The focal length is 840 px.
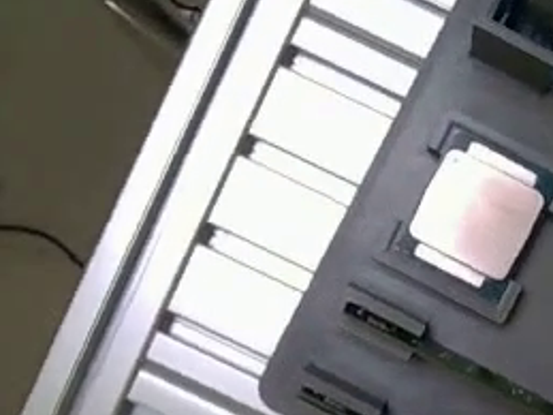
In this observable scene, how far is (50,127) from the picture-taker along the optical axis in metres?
1.286

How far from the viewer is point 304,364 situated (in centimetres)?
33.5

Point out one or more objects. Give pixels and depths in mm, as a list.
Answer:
- square processor chip (477, 214): 312 mm
- ram (502, 383): 316 mm
- floor (75, 123): 1278 mm

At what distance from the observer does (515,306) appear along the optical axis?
319 millimetres

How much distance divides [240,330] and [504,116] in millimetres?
137

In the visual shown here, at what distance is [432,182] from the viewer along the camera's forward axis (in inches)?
12.48

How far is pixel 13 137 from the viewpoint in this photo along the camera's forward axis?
129.7cm

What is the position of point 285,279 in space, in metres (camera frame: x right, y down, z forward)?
(0.004, 0.030, 0.351)

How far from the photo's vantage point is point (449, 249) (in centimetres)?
31.3

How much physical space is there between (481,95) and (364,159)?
0.174ft

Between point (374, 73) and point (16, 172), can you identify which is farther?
point (16, 172)

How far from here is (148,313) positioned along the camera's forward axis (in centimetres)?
35.8

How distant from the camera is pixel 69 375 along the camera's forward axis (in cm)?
36.0

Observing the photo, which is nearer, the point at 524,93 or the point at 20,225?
the point at 524,93

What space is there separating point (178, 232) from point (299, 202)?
5.1cm

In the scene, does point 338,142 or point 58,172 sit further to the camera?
point 58,172

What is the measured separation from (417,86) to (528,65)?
0.049 metres

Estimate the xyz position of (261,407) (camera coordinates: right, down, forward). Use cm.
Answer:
(-0.6, 8.2, 34.4)
